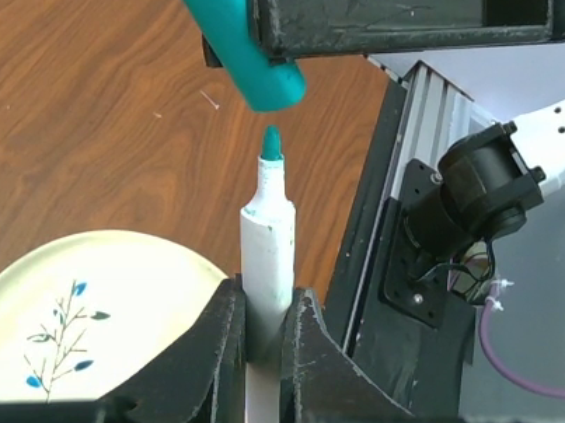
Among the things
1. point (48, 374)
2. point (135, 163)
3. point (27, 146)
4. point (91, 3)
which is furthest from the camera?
point (91, 3)

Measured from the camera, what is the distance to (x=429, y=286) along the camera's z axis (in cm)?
53.3

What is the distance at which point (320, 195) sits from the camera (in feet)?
1.776

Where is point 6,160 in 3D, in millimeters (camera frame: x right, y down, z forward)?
(-203, -38, 405)

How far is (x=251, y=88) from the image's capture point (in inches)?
4.08

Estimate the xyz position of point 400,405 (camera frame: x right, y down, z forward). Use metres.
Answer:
(0.017, 0.028, 0.077)

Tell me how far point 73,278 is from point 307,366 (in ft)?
1.055

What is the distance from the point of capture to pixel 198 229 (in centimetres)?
45.5

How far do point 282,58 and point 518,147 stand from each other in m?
0.400

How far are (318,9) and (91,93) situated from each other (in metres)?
0.414

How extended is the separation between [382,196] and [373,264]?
9.3cm

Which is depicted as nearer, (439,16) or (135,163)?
(439,16)

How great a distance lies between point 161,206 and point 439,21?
1.160 ft

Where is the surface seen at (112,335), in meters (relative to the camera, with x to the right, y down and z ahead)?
(-0.114, 0.083, 0.370)

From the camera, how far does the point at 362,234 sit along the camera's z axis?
1.780 feet

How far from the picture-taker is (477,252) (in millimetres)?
584

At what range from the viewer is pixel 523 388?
1.750 feet

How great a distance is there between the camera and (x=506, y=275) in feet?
2.006

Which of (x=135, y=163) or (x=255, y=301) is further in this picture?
(x=135, y=163)

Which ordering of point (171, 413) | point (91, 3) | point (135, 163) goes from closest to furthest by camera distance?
point (171, 413) < point (135, 163) < point (91, 3)

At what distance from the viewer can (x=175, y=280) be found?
0.411 meters

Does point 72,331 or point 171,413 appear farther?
point 72,331

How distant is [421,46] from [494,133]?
375 mm
